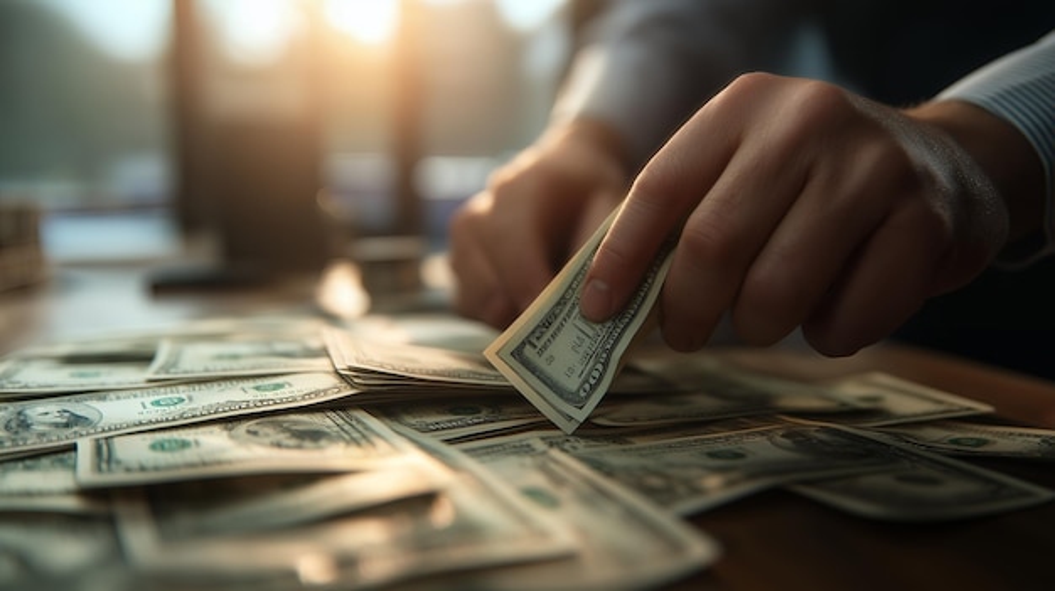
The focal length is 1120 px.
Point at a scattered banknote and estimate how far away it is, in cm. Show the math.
Pixel: (245, 450)
Endpoints: (76, 460), (403, 440)
Size in pixels = √((403 − 76)² + (460 − 440)²) = 328 px
Real size ≈ 11.5 cm
Depth = focal length × real size ÷ size in pixels = 1120 × 11.5 ÷ 328 = 39.3 cm
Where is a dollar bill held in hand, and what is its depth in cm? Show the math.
Pixel: (573, 340)
Endpoints: (528, 398), (668, 243)
Size in pixels = √((668 − 528)² + (398 − 243)²) = 209 px
Real size ≈ 8.5 cm
Depth = focal length × real size ÷ size in pixels = 1120 × 8.5 ÷ 209 = 45.6 cm
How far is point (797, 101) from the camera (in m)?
0.420
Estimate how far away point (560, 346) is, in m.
0.463
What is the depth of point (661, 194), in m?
0.427
